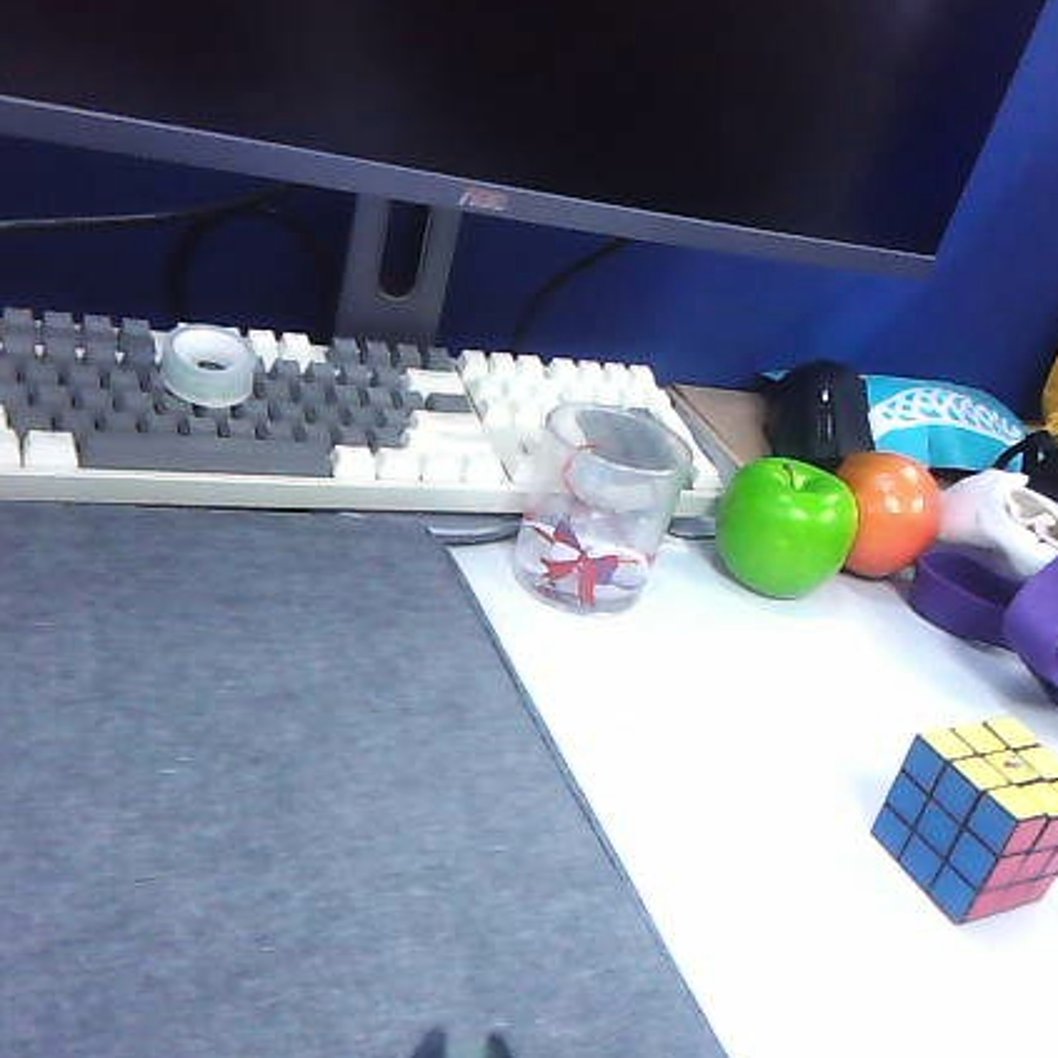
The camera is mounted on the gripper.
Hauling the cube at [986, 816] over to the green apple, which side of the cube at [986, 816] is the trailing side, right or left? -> right
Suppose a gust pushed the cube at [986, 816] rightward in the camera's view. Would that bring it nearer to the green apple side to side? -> no
